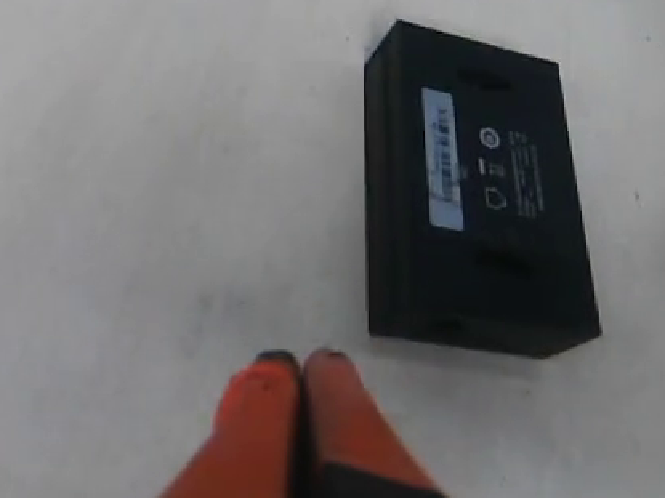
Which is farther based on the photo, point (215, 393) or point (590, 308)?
point (590, 308)

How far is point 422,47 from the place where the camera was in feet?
0.703

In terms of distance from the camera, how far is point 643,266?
0.250m

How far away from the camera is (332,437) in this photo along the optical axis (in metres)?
0.092

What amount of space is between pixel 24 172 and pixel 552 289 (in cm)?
12.9

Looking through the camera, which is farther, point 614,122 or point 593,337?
point 614,122

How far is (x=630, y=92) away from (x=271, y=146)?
0.144 metres

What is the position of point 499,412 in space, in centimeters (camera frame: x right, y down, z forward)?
(4.2, 4.1, 20.6)

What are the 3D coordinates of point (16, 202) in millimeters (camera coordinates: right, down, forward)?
(-72, -11, 177)

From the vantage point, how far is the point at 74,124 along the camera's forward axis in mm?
190

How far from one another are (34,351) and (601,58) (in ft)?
0.712

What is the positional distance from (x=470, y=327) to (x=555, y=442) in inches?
1.71

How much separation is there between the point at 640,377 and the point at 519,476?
0.175 ft

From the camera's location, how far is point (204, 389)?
17.7cm

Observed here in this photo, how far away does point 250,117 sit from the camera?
212 mm

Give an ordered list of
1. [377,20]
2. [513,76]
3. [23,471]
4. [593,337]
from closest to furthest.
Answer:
[23,471] < [593,337] < [513,76] < [377,20]

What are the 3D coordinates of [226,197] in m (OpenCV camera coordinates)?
(-0.027, -0.013, 0.199)

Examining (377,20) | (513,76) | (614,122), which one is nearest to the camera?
(513,76)

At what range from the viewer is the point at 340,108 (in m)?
0.226

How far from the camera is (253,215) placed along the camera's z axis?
20.0 cm

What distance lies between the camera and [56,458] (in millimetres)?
160

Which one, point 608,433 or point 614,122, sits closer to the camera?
point 608,433

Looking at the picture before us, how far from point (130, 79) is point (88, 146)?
2.4 centimetres
